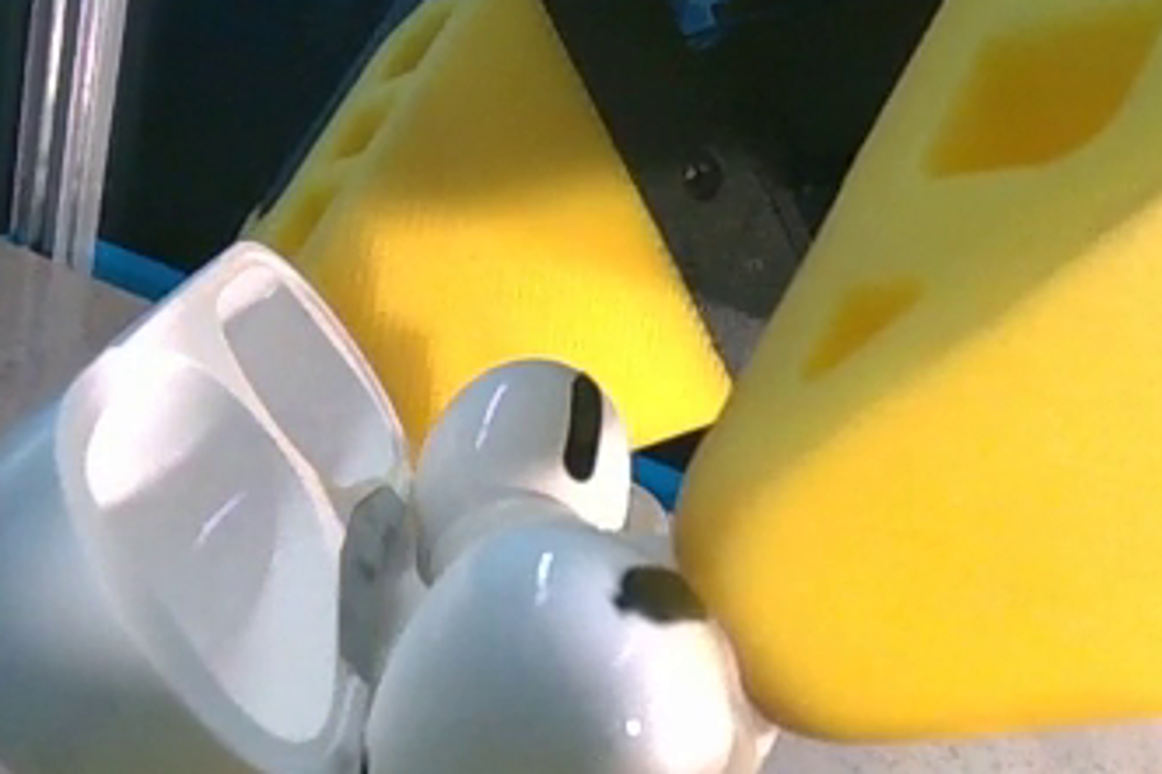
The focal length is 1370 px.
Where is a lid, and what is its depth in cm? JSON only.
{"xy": [145, 667], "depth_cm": 5.2}
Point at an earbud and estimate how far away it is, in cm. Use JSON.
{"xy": [558, 698], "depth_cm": 5.4}
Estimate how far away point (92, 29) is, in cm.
78.5
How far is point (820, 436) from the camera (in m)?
0.06
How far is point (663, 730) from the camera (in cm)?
5.4
